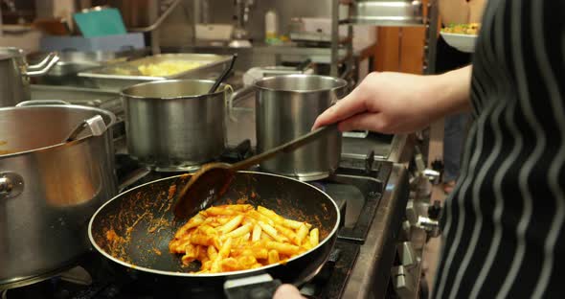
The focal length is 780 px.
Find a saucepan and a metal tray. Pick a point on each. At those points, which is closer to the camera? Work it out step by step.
Saucepan: pixel (174, 123), depth ~ 119.4 cm
Metal tray: pixel (123, 81), depth ~ 169.2 cm
Compare the depths: 119.4 < 169.2
Closer: saucepan
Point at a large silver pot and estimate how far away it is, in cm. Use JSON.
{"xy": [296, 121], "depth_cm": 120.2}
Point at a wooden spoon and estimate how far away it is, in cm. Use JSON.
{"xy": [225, 173], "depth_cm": 105.4}
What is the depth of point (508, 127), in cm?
76.3
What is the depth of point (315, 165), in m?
1.217
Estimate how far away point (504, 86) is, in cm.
76.5
